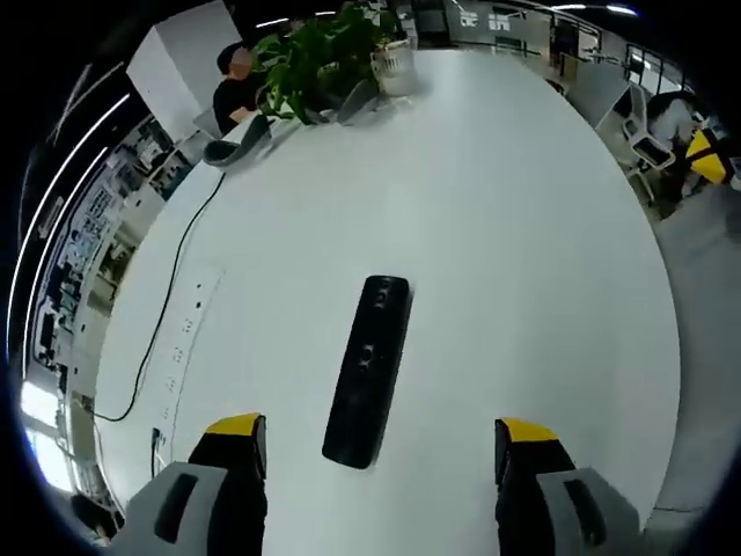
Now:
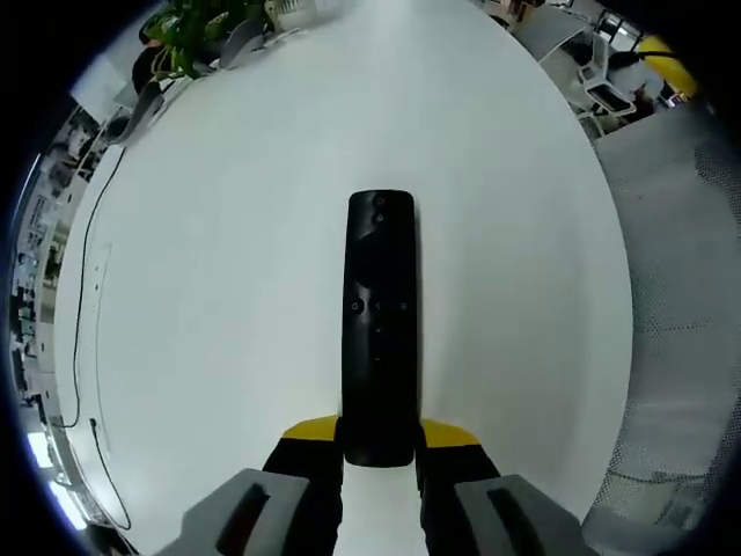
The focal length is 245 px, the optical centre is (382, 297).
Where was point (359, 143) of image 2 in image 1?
[514, 235]
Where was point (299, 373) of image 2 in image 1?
[482, 414]
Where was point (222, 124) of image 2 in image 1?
[370, 183]
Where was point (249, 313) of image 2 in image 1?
[440, 366]
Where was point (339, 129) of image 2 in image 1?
[496, 219]
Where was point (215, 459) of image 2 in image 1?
[364, 495]
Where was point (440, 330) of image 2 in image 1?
[575, 380]
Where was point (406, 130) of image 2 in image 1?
[544, 228]
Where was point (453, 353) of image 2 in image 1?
[581, 396]
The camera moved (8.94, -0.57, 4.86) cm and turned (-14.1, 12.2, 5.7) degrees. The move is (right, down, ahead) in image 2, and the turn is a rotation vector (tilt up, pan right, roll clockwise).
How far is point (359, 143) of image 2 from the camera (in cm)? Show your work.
Same point in image 1: (514, 235)
Lens distortion: too large to triangulate
Estimated depth ≈ 15.3 cm
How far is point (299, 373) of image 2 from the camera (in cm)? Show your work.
Same point in image 1: (482, 414)
Lens distortion: too large to triangulate
Estimated depth ≈ 12.8 cm
